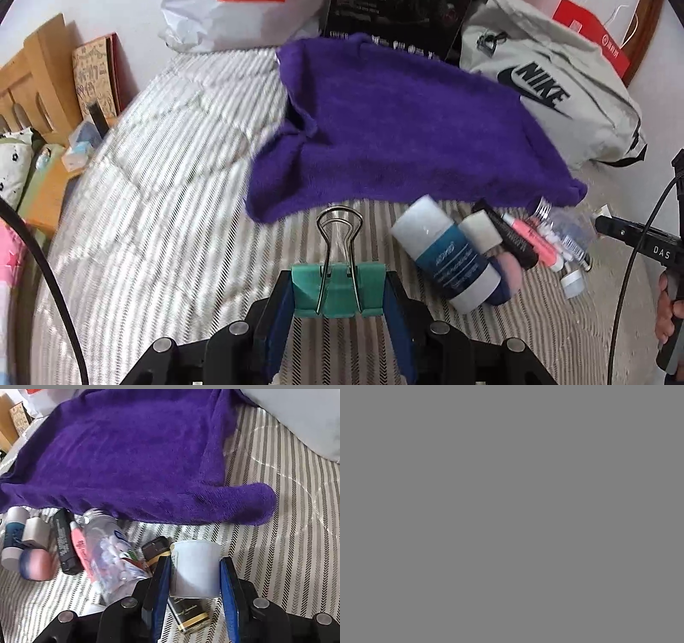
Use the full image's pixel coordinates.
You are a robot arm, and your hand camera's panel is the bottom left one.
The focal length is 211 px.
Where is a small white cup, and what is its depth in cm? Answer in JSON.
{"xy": [196, 568], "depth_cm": 10.0}
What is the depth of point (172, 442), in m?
0.233
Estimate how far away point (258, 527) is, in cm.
16.9
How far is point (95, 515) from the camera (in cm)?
16.6
